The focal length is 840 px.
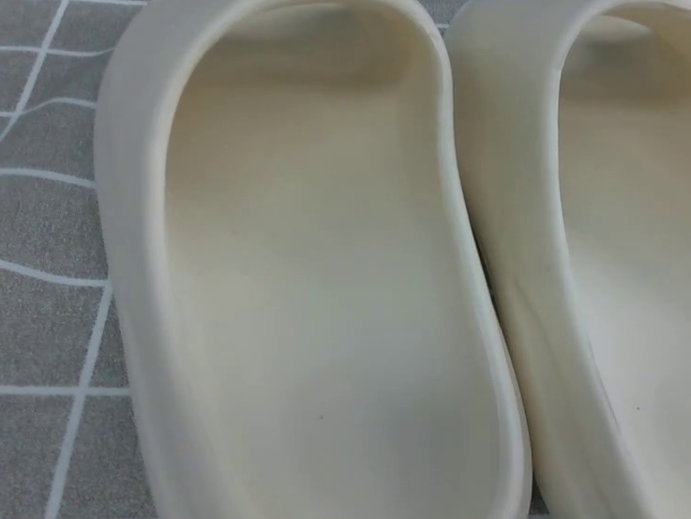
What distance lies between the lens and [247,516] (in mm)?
173

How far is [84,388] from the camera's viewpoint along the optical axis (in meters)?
0.238

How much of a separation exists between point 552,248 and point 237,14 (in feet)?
0.328

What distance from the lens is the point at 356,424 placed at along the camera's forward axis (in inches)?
8.71

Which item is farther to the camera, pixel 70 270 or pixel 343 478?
pixel 70 270

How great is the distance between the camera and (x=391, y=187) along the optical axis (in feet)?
0.874

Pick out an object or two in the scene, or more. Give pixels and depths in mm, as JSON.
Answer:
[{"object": "cream foam slides", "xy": [454, 272], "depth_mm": 234}]

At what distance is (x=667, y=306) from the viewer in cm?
25.4

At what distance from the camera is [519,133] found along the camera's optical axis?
0.232m

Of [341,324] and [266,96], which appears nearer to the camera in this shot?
[341,324]

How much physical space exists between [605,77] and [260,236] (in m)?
0.143

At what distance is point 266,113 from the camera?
29.5 cm

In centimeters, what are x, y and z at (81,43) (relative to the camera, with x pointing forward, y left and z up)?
(34.8, 10.2, 8.4)

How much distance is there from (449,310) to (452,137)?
5.2 cm

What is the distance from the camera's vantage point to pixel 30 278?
26.2 centimetres

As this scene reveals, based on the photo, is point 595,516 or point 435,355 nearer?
point 595,516

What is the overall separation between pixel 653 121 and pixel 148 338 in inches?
7.81

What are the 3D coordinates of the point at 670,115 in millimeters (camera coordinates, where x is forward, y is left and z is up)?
(291, -115, 51)
